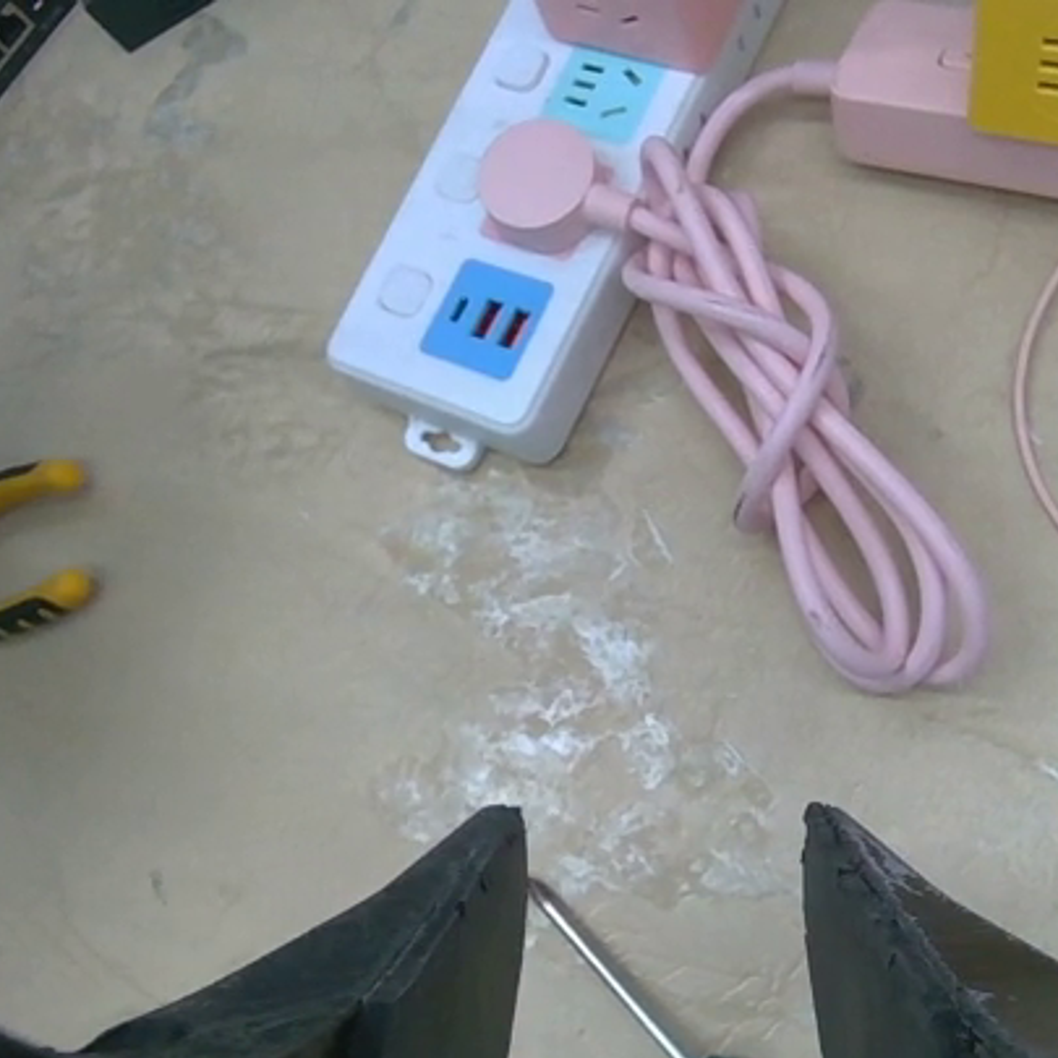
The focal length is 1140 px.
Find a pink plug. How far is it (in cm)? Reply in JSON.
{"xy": [549, 197], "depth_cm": 33.2}
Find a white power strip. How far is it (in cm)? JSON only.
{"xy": [479, 327], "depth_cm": 34.7}
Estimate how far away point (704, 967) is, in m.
0.32
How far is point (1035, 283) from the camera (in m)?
0.34
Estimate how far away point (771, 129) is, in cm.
37.2
